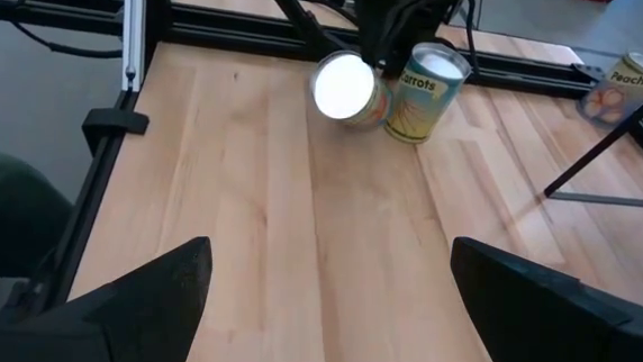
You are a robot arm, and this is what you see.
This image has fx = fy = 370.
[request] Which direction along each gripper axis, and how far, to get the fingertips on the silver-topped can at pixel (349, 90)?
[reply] Right by 3.4 cm, up by 1.8 cm, forward by 28.5 cm
